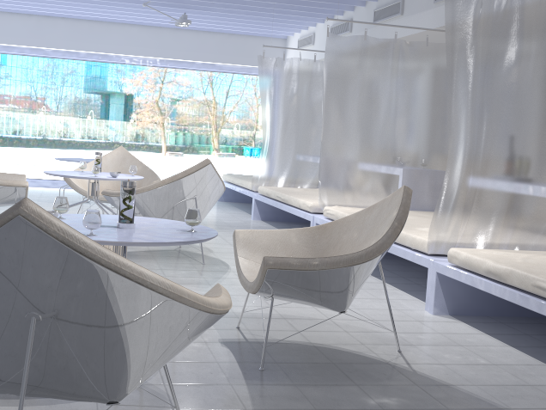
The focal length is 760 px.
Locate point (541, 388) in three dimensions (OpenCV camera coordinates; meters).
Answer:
(1.07, 0.74, 3.16)

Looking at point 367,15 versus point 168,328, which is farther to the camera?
point 367,15

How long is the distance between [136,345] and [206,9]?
7.96 metres

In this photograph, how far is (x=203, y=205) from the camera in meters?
5.66

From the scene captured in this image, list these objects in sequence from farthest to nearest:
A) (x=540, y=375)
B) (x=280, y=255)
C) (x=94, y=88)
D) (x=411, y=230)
(x=94, y=88) → (x=411, y=230) → (x=280, y=255) → (x=540, y=375)

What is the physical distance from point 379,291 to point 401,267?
111cm

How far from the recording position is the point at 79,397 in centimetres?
196

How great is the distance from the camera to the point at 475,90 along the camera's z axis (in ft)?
14.2

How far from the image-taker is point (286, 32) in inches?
435

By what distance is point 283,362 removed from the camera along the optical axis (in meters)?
3.22

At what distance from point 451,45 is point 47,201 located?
6.00m

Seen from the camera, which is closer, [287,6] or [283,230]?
[283,230]

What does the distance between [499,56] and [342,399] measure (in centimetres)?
245

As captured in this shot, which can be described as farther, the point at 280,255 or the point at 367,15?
the point at 367,15

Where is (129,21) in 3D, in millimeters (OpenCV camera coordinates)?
(-2076, -2654, 10799)

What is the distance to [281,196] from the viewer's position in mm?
7573

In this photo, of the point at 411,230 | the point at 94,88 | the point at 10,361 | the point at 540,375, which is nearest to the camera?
the point at 10,361

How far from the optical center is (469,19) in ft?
14.1

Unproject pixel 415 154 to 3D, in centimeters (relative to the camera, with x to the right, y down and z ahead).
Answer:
(123, -44, 671)

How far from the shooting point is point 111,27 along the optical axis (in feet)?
35.3

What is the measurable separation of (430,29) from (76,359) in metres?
5.45

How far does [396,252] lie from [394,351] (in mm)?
1432

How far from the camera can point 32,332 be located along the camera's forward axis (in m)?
1.77
